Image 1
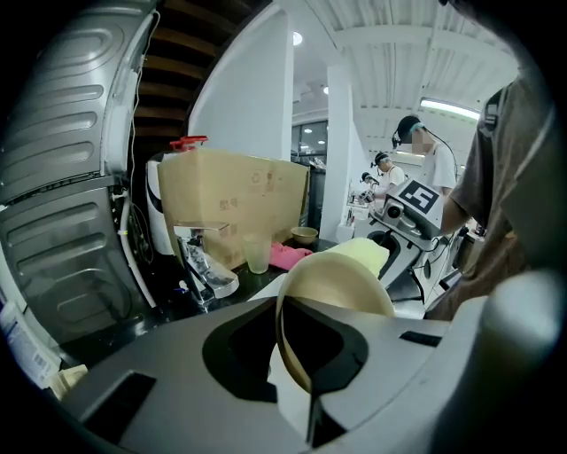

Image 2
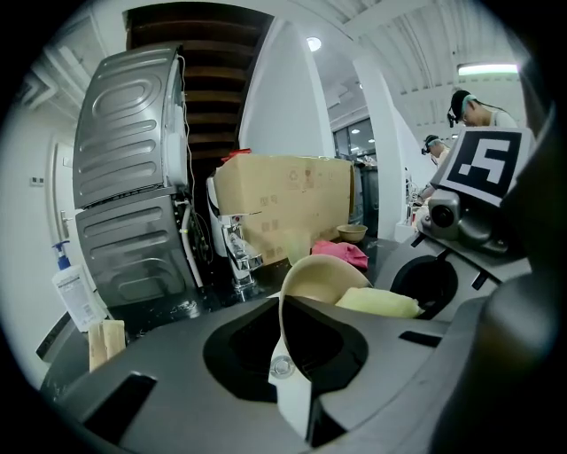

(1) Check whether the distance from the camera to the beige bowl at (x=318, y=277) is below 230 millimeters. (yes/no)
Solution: yes
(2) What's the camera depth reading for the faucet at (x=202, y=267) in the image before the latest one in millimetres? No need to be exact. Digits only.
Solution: 189
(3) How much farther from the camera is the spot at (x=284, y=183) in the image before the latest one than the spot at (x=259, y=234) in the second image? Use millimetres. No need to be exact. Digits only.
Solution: 122
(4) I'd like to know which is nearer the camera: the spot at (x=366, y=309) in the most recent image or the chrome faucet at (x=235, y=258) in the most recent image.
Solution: spot at (x=366, y=309) in the most recent image
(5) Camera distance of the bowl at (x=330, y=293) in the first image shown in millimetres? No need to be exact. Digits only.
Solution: 138
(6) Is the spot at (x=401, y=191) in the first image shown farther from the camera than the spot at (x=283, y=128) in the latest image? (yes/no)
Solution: no
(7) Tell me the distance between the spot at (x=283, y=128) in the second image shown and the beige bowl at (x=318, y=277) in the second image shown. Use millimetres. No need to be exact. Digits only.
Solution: 1195
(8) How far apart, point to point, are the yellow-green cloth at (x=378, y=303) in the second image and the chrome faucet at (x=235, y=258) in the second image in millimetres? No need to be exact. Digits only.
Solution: 181
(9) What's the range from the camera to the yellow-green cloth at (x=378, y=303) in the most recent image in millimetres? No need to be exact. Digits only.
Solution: 72
